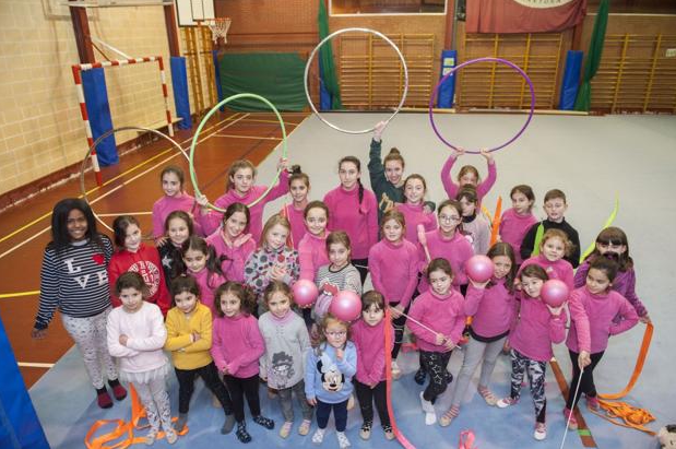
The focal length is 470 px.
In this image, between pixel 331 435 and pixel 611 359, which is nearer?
pixel 331 435

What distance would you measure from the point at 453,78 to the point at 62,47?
1044 cm

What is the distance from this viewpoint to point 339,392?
298 centimetres

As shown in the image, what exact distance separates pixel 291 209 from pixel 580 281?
230 cm

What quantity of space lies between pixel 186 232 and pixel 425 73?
41.8ft

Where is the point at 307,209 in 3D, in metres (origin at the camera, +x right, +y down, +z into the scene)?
(-0.23, -0.11, 3.53)

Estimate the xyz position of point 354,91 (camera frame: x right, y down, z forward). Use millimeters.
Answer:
(525, -4268, 15207)

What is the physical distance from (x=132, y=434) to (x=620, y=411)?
340 centimetres

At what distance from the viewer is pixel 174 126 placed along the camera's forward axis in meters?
12.6

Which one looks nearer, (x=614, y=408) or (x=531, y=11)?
(x=614, y=408)

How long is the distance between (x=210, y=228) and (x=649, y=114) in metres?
14.8

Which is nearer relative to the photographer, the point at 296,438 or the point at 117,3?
the point at 296,438

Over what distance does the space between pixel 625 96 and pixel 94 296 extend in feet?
51.5

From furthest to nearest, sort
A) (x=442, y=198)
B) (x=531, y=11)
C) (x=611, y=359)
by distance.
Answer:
1. (x=531, y=11)
2. (x=442, y=198)
3. (x=611, y=359)

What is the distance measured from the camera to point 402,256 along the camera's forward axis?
3427 millimetres

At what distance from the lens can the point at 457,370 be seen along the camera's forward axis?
3.81 m

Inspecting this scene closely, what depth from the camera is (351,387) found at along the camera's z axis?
9.80 ft

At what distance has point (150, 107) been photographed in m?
11.8

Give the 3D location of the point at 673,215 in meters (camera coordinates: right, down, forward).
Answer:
(4.75, -0.12, 6.73)

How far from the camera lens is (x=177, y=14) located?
12.6 meters

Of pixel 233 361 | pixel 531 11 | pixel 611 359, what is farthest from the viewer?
pixel 531 11

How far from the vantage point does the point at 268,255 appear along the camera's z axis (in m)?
3.43

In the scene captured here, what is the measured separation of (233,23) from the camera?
594 inches
